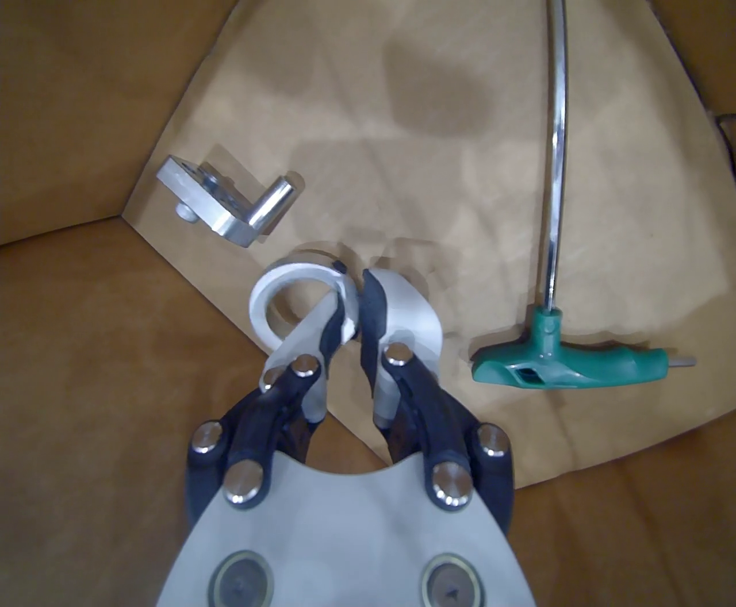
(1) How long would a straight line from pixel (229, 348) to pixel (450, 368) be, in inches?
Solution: Roughly 4.7in
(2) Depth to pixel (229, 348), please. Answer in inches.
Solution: Roughly 5.9in
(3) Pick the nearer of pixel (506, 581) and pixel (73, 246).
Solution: Pixel (506, 581)
